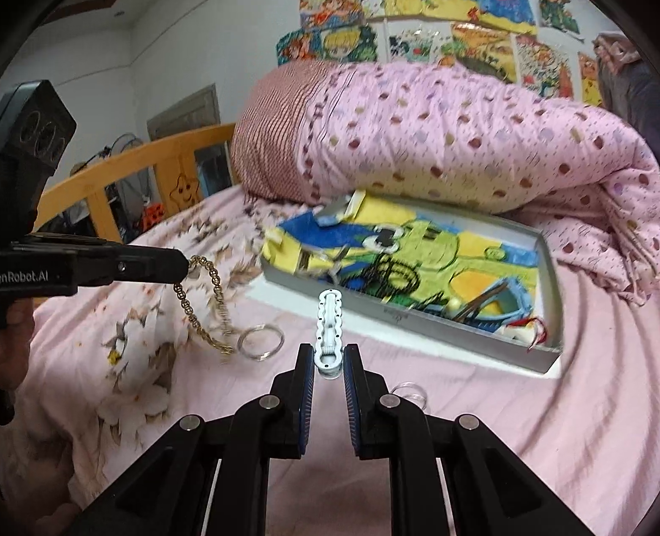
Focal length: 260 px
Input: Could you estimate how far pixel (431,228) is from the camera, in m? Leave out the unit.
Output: 0.390
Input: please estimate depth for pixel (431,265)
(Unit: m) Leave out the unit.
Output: 0.314
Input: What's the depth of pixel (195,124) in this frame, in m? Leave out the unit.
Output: 1.350
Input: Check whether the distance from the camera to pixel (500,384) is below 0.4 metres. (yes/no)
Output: Yes
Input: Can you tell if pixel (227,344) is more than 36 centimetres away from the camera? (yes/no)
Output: No
